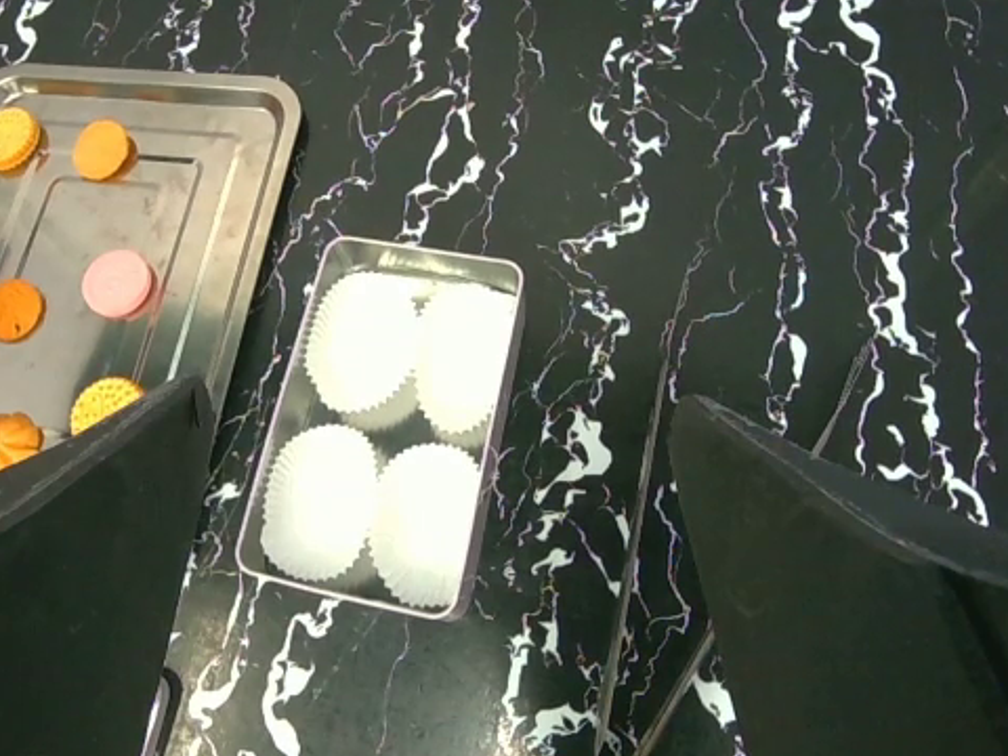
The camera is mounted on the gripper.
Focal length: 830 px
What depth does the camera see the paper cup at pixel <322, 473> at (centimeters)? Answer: About 44.1 cm.
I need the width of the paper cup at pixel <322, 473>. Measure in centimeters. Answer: About 5.9 cm.
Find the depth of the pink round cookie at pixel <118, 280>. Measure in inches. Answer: About 21.0 in.
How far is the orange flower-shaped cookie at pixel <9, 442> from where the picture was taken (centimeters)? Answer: About 49.3 cm.
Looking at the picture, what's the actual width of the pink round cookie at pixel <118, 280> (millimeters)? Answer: About 44 mm.
